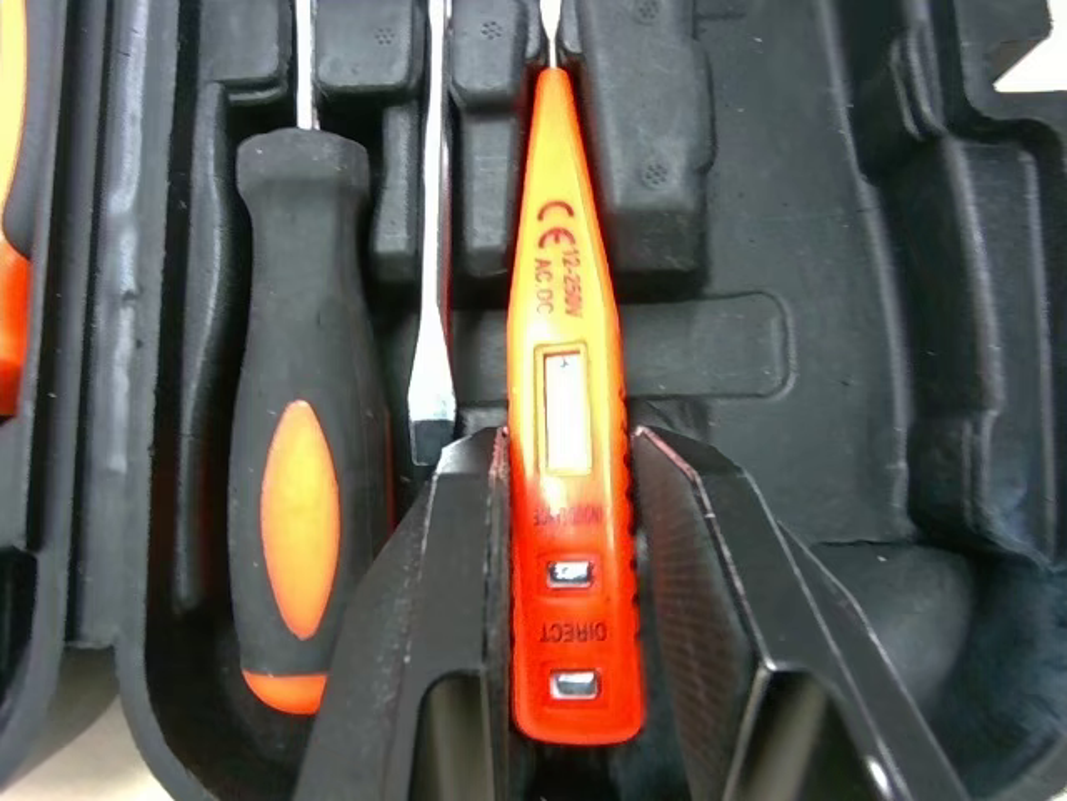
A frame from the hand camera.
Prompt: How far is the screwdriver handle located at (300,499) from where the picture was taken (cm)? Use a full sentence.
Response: In camera coordinates, the screwdriver handle located at (300,499) has a depth of 9.0cm.

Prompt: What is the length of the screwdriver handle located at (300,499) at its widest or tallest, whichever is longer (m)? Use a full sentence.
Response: The longest side of the screwdriver handle located at (300,499) is approximately 0.085m.

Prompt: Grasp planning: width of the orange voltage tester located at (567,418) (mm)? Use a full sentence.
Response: The physical width of the orange voltage tester located at (567,418) comes out to 17mm.

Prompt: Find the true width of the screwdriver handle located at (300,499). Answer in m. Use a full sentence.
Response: To fit around the screwdriver handle located at (300,499), the fingers should spread 0.021m.

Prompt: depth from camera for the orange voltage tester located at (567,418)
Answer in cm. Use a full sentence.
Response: From the lens, the orange voltage tester located at (567,418) is about 9.7cm away.

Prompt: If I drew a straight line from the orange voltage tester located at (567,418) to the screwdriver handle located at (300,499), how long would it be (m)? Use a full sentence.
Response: The real-world distance between the orange voltage tester located at (567,418) and the screwdriver handle located at (300,499) is approximately 0.039m.

